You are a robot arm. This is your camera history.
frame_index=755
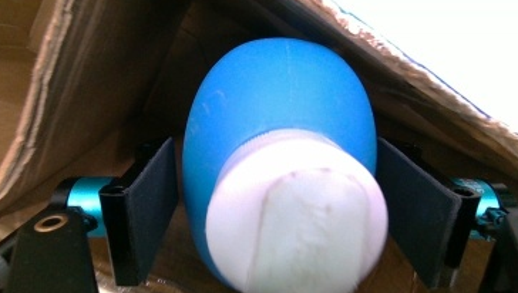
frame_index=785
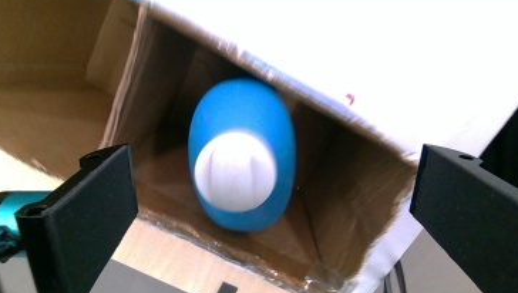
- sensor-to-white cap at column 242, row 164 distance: 12.0 cm.
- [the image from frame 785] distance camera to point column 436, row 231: 9.3 cm.
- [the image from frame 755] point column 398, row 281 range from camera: 14.0 cm.
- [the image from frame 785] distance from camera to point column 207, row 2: 27.8 cm.
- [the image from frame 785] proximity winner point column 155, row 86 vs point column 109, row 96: Point column 155, row 86.
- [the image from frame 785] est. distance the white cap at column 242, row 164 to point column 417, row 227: 28.8 cm.
